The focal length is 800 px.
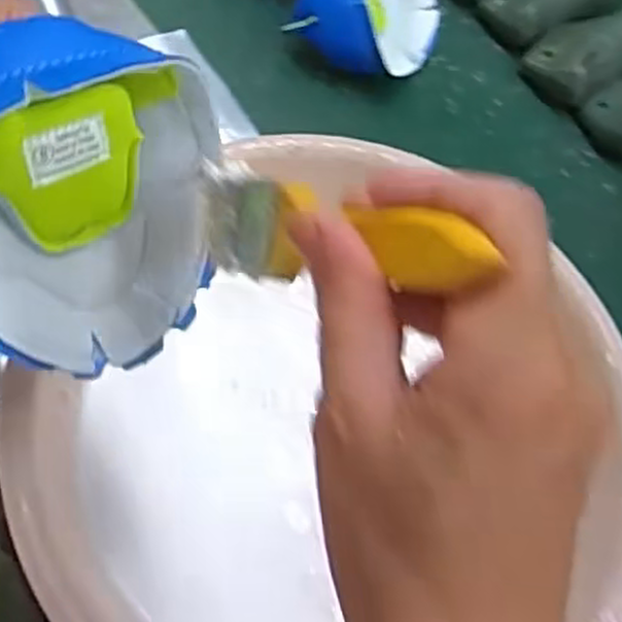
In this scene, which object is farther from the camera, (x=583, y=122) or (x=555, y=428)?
(x=583, y=122)

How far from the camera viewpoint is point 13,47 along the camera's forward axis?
291mm

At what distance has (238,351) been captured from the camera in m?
0.486

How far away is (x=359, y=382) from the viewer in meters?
0.205

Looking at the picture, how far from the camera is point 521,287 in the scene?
0.620 ft

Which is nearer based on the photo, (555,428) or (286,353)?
(555,428)

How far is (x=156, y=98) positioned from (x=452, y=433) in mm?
212

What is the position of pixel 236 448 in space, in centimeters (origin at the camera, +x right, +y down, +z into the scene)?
(-4.5, 7.8, 47.2)

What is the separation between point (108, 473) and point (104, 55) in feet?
0.825

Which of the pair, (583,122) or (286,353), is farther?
(583,122)

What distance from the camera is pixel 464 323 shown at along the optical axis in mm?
191

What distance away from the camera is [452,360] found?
0.625 ft

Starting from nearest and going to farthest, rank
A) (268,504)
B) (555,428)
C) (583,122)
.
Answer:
(555,428)
(268,504)
(583,122)

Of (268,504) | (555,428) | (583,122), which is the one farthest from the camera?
(583,122)

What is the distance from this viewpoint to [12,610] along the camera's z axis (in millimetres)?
504

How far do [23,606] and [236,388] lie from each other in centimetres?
19.9

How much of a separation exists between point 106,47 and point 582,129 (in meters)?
0.523

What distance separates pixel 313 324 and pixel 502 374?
307 mm

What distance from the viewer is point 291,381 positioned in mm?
485

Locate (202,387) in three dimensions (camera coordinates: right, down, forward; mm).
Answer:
(-66, 44, 479)

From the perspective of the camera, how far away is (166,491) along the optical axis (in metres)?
0.457

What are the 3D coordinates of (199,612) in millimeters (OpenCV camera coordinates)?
(-59, 153, 430)
